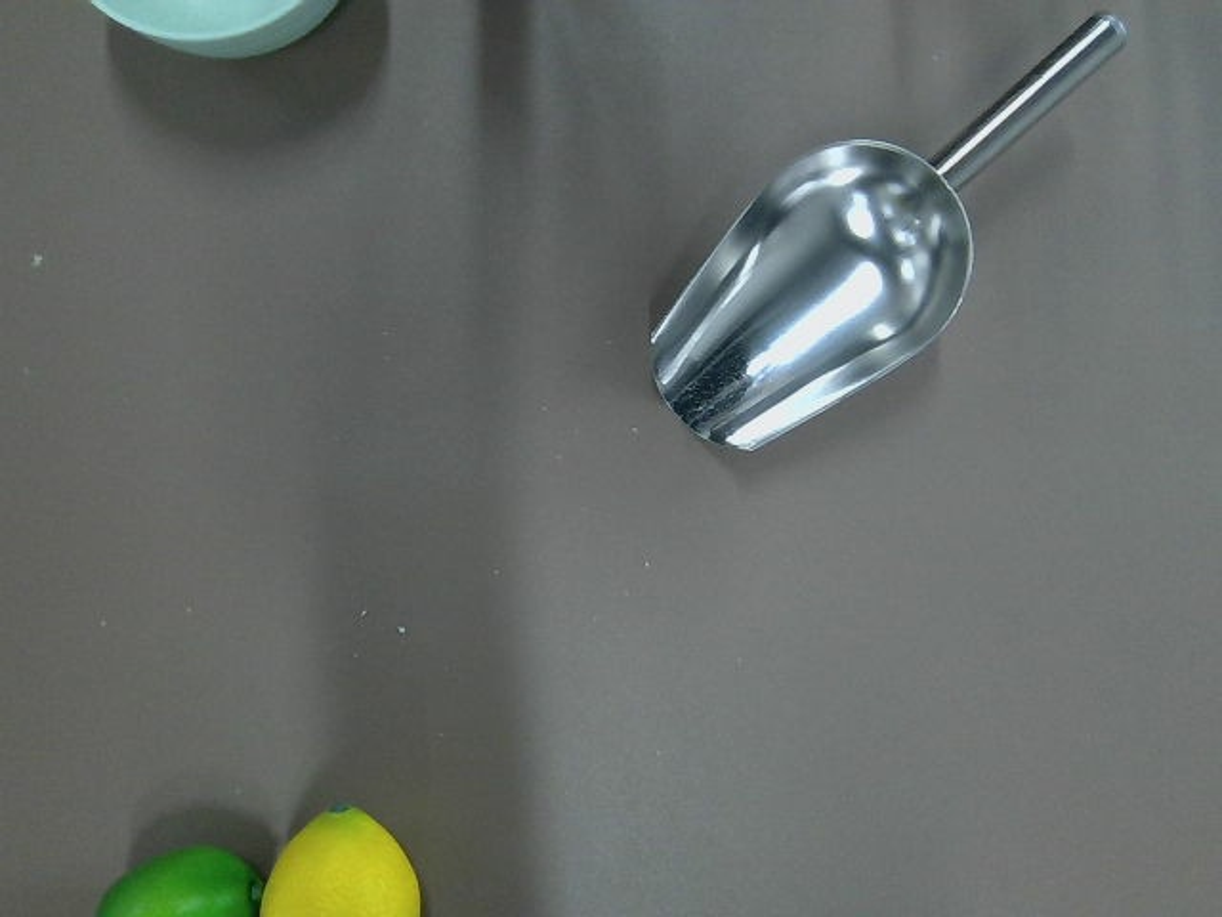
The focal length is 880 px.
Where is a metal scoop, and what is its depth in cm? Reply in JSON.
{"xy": [837, 276], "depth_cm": 38.7}
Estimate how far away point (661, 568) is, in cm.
40.9
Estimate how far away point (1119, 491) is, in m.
0.405
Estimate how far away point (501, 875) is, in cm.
40.7
